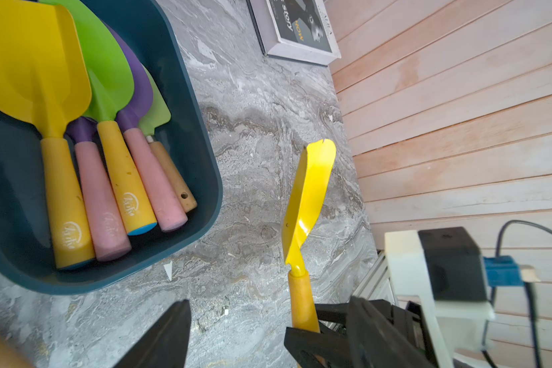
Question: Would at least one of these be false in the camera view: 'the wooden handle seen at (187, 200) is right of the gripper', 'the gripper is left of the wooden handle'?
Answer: yes

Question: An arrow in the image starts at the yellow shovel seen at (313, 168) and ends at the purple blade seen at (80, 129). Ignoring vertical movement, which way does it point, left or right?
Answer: left

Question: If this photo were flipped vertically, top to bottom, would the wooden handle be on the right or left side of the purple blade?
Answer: right

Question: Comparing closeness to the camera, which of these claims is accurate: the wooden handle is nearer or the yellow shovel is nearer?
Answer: the yellow shovel is nearer

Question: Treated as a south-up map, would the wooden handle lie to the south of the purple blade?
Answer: no

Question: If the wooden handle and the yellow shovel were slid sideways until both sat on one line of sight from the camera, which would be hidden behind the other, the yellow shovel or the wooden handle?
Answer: the wooden handle

